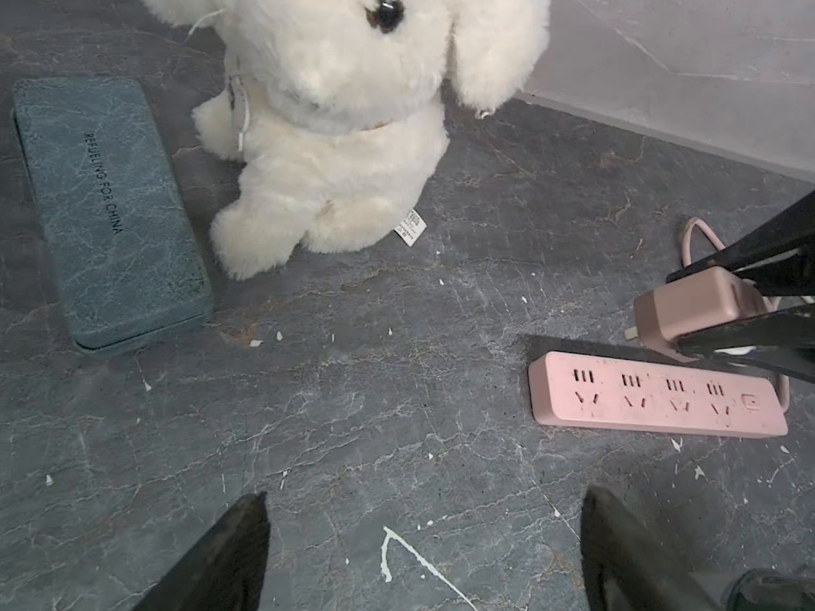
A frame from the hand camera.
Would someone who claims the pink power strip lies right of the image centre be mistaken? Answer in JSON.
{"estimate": "no"}
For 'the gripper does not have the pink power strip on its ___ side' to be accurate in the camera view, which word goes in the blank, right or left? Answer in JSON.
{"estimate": "left"}
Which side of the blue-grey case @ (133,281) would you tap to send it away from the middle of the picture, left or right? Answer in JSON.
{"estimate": "right"}
